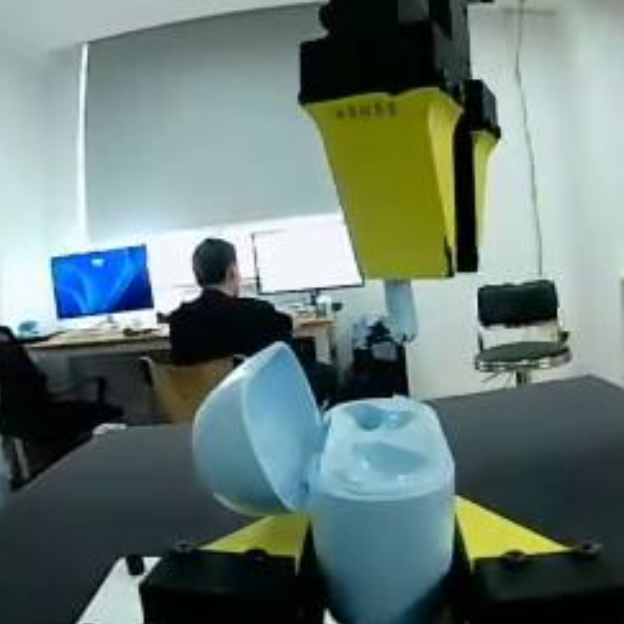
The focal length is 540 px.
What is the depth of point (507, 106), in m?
2.865
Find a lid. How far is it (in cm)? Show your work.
Pixel: (258, 430)
Opposite edges: (230, 375), (290, 509)
Size in pixels = √((290 − 230)² + (509 − 375)²) = 147 px
Real size ≈ 2.7 cm
Depth = focal length × real size / size in pixels = 540 × 2.7 / 147 = 9.9 cm
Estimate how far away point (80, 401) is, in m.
2.003
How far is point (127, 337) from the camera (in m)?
2.237
